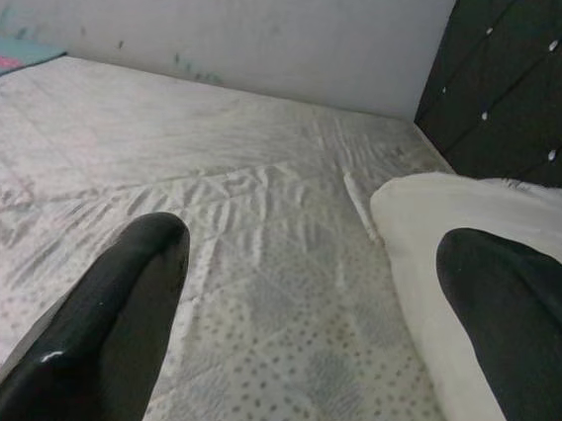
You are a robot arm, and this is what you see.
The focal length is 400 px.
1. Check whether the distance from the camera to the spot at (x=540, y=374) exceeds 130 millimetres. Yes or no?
No.
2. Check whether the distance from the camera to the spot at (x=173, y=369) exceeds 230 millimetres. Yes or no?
Yes.
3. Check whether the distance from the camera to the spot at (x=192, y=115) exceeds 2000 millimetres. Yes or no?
No.
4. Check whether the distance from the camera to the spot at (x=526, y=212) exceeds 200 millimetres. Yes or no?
Yes.
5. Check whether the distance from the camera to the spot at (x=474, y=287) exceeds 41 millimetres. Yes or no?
Yes.
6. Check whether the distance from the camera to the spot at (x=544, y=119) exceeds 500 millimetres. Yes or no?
Yes.
